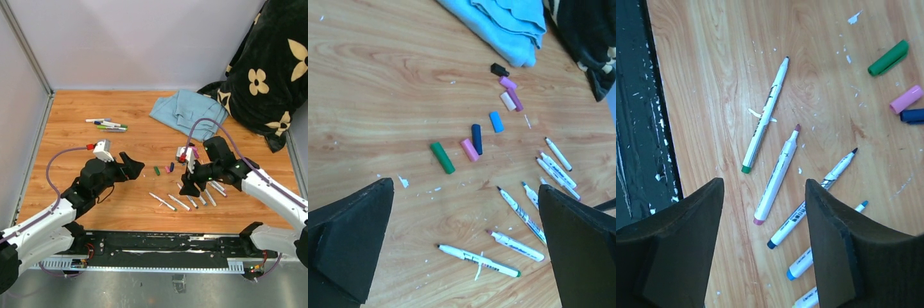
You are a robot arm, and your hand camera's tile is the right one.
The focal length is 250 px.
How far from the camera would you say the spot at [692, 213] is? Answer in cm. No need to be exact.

10 cm or so.

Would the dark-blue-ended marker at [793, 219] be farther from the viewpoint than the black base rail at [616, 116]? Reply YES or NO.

NO

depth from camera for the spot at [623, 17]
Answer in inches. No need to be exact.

I'd say 12 in.

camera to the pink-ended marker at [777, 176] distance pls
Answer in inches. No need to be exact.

That's 10 in.

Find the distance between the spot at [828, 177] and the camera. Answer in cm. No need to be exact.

The spot at [828, 177] sits about 25 cm away.

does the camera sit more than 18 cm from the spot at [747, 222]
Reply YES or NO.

YES

